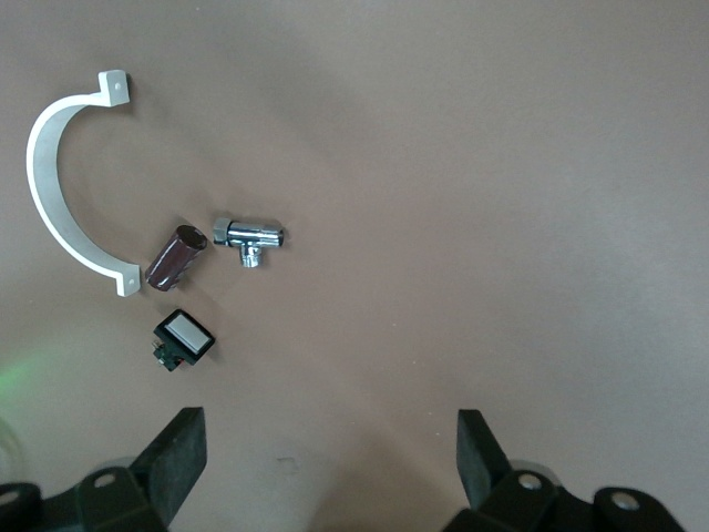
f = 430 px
The horizontal direction the brown cylinder must move in the image to reach the white curved clamp is left.
If the robot picked up the white curved clamp, it would carry it to the small black switch by moving it to the right in the frame.
Vertical direction of the white curved clamp from the small black switch in the frame: up
